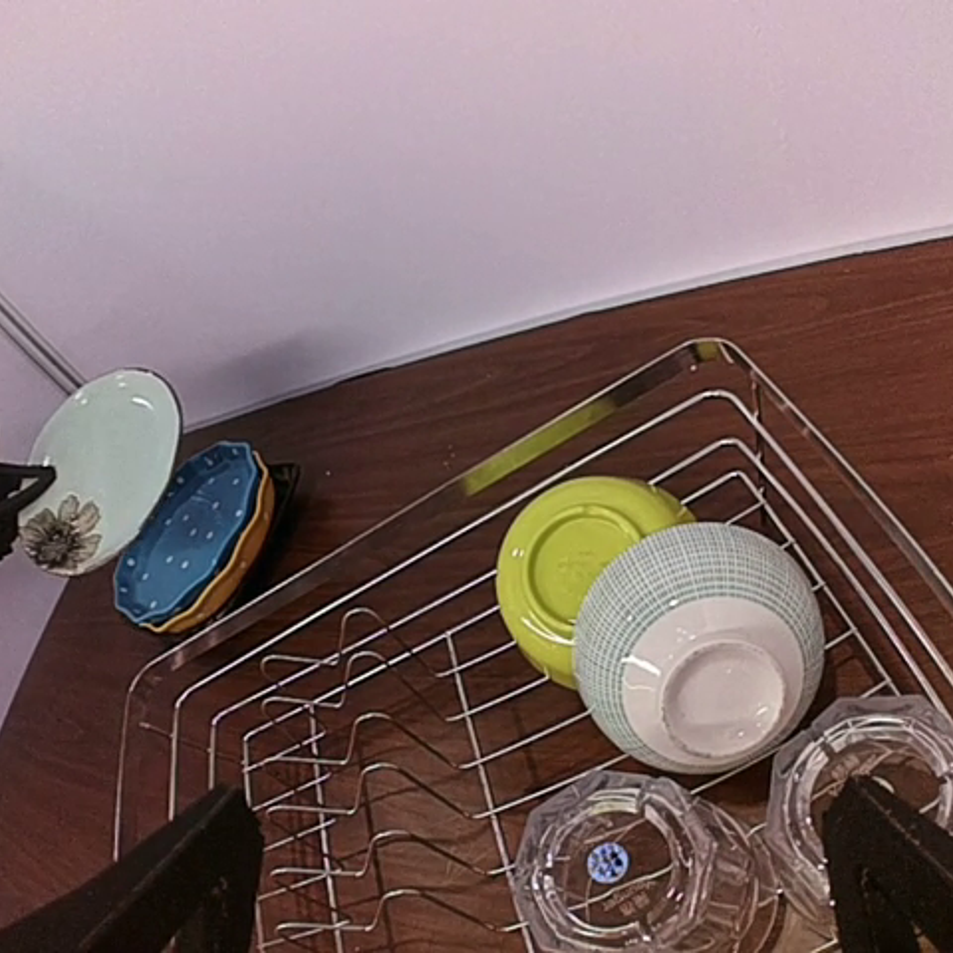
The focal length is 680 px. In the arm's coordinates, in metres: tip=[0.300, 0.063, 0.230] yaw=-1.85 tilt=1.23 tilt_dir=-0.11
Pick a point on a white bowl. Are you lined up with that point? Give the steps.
White bowl: at (697, 640)
Spot straight below the gripper: (710, 903)
Gap right in the picture ~ 0.007 m
Gap up in the picture ~ 0.093 m
Picture right, in the arm's axes = (cos(yaw), sin(yaw)) = (cos(-1.85), sin(-1.85)) = (-0.276, -0.961)
Picture up, in the arm's axes = (-sin(yaw), cos(yaw)) = (0.961, -0.276)
Move = gap right * picture right + gap up * picture up = 0.007 * (-0.276, -0.961) + 0.093 * (0.961, -0.276) = (0.087, -0.032) m
New position = tip + move = (0.300, 0.063) + (0.087, -0.032) = (0.387, 0.031) m
Distance to move = sqrt(0.087**2 + (-0.032)**2) = 0.093 m
Lined up (within 0.02 m)? 0.093 >= 0.02, so no
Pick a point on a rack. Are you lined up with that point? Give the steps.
Rack: at (380, 719)
Spot straight below the gripper: (710, 903)
Gap right in the picture ~ -0.217 m
Gap up in the picture ~ 0.144 m
Picture right, in the arm's axes = (cos(yaw), sin(yaw)) = (cos(-1.85), sin(-1.85)) = (-0.276, -0.961)
Picture up, in the arm's axes = (-sin(yaw), cos(yaw)) = (0.961, -0.276)
Move = gap right * picture right + gap up * picture up = -0.217 * (-0.276, -0.961) + 0.144 * (0.961, -0.276) = (0.198, 0.169) m
New position = tip + move = (0.300, 0.063) + (0.198, 0.169) = (0.498, 0.232) m
Distance to move = sqrt(0.198**2 + 0.169**2) = 0.260 m
Lined up (within 0.02 m)? 0.260 >= 0.02, so no
